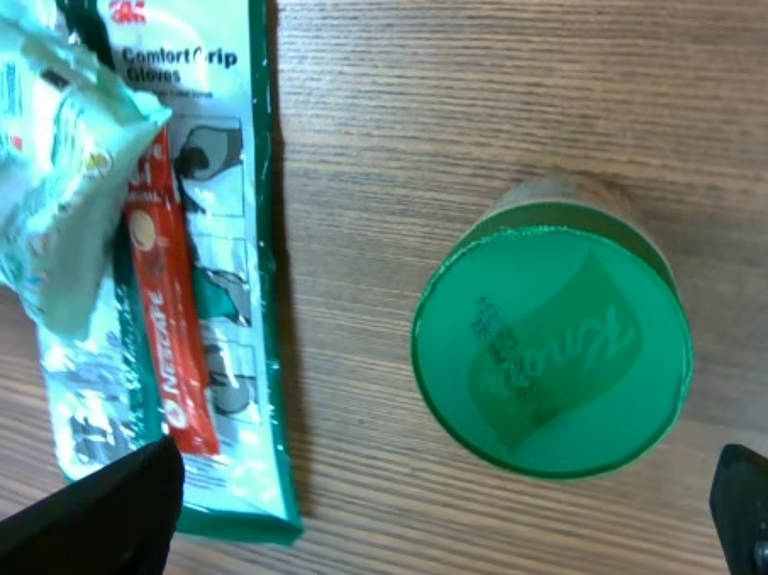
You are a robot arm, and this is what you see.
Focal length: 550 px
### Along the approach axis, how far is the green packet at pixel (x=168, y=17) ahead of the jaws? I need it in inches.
5.9 in

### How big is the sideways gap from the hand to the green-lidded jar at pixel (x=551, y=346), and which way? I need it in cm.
2.4 cm to the right

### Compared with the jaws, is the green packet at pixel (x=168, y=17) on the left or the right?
left

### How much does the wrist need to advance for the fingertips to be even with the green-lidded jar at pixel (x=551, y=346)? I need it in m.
0.035 m

